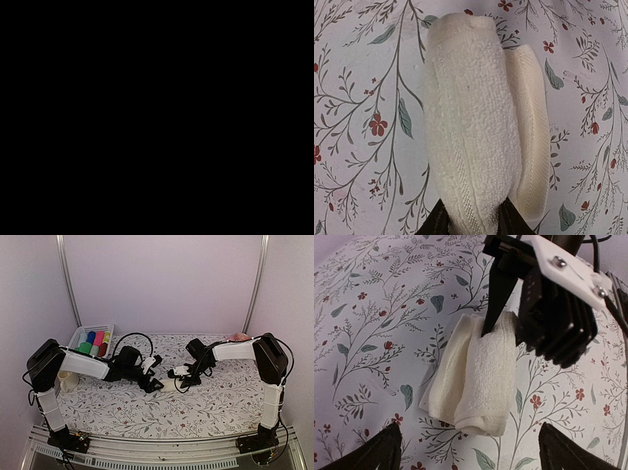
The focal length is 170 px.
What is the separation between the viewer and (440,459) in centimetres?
13.8

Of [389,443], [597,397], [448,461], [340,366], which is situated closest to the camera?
[389,443]

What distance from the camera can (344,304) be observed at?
0.671 feet

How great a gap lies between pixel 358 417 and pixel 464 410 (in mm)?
120

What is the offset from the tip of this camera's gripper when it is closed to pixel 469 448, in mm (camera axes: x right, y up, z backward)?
(-1, -46, -53)

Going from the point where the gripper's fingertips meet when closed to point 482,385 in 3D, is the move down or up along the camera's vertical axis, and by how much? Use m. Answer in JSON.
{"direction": "up", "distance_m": 0.024}

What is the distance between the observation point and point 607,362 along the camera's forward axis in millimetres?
221

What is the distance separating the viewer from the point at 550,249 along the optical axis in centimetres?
7.0

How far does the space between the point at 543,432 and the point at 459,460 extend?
96mm

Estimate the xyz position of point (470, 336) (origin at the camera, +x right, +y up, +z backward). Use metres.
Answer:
(0.001, 0.015, -0.180)

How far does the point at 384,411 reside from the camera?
151mm

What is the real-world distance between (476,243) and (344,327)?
312 millimetres

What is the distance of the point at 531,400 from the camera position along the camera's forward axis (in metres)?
0.178

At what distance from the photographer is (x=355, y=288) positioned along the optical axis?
22.2 cm

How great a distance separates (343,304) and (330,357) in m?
0.092

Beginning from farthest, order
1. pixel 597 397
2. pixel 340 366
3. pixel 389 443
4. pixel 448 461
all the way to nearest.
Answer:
1. pixel 597 397
2. pixel 340 366
3. pixel 448 461
4. pixel 389 443

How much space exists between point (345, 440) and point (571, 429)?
26.1cm

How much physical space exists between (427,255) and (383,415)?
0.917 feet

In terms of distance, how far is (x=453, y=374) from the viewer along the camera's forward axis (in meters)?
0.167

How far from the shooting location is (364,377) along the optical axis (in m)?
0.164

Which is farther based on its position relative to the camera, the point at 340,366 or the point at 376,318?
the point at 376,318

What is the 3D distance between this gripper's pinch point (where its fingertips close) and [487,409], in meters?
0.029

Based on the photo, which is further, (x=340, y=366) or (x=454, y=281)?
(x=454, y=281)

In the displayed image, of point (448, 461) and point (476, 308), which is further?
point (476, 308)

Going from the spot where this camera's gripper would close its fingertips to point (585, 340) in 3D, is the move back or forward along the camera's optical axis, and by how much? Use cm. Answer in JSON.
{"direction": "back", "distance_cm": 4.2}

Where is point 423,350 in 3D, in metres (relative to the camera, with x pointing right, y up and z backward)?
(-0.054, -0.001, -0.189)

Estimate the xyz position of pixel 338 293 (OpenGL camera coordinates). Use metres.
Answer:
(-0.224, 0.097, -0.213)
